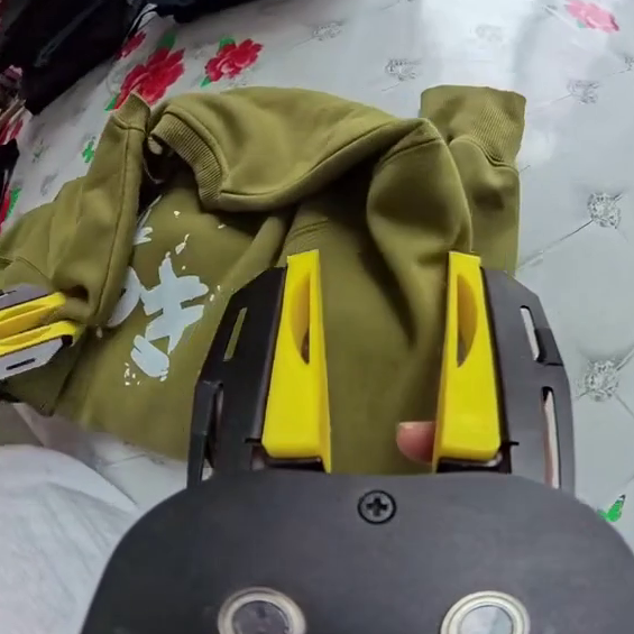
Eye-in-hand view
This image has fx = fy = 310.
### what is distance of the bed seen at (x=554, y=28) to the camera
Use mm. Number only.
194

### How far is the spot at pixel (x=554, y=66) from me, looking through this camera (mm)? Number only.
199

### How far from the camera would you say the spot at pixel (x=400, y=99) is (mm)? Number only.
252

### camera to the spot at pixel (x=301, y=43) longer than camera to the spot at pixel (x=468, y=62)? Yes or no?
yes

